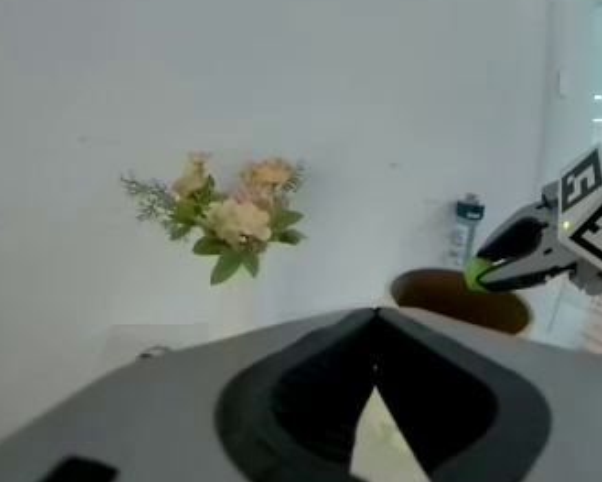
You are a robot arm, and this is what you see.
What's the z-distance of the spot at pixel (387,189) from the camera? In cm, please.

Approximately 53.7 cm.

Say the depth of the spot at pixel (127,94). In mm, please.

Approximately 365 mm.

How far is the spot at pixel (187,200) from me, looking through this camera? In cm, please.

Approximately 32.5 cm.

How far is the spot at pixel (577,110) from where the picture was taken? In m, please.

Approximately 0.658 m.

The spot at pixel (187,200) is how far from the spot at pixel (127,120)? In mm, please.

Approximately 196 mm.

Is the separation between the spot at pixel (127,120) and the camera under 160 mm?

Nope.

